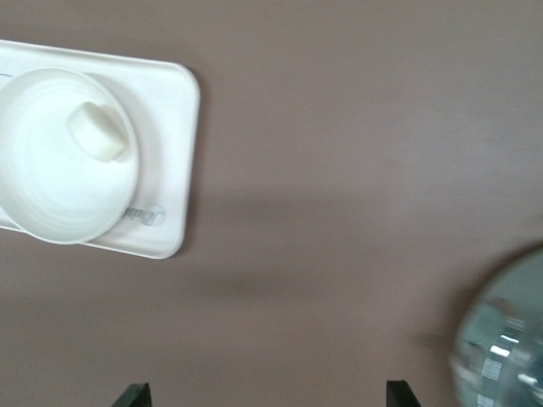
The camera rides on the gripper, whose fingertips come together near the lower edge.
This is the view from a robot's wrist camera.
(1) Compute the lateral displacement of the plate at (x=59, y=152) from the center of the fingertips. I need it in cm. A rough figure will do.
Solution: left 27 cm
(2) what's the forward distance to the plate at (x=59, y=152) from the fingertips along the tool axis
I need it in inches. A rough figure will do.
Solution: 13 in
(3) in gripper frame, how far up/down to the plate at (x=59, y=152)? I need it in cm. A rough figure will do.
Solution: up 13 cm
